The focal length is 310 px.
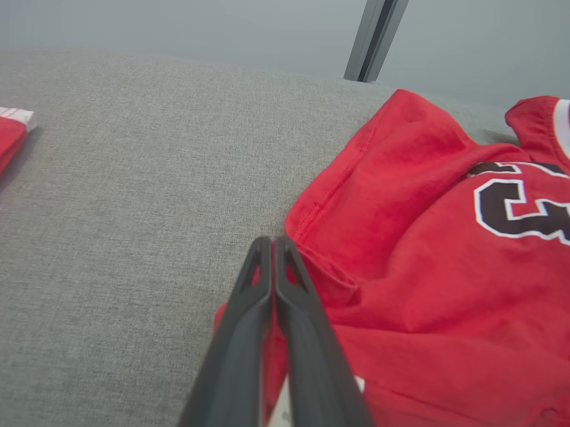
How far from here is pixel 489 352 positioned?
11.9 centimetres

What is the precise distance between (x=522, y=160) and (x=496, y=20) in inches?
18.58

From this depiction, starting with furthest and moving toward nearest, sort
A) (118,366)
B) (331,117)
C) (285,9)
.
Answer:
(285,9) → (331,117) → (118,366)

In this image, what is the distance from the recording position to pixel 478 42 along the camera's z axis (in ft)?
1.874

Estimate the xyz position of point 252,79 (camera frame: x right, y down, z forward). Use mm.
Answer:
(-33, -138, 317)

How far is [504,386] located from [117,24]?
71.5 cm

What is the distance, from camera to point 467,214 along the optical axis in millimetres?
177

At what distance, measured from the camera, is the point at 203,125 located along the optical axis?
0.242 metres

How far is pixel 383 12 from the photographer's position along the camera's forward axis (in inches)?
21.62

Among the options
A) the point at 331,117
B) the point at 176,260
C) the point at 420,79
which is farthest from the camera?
the point at 420,79

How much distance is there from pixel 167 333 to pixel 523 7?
28.79 inches

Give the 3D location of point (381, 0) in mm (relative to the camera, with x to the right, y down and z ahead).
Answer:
(168, -369, 531)

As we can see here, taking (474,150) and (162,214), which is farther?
(474,150)

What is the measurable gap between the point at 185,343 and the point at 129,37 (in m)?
0.631

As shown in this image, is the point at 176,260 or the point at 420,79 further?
the point at 420,79

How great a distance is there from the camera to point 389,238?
0.598 ft

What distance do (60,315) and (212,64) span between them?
281 millimetres

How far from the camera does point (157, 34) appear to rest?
1.852 ft

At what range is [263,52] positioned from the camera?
591 millimetres

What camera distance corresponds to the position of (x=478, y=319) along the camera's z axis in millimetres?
148

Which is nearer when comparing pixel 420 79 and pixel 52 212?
pixel 52 212

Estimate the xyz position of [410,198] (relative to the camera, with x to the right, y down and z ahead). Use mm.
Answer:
(79, -10, 194)

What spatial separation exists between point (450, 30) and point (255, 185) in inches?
22.57
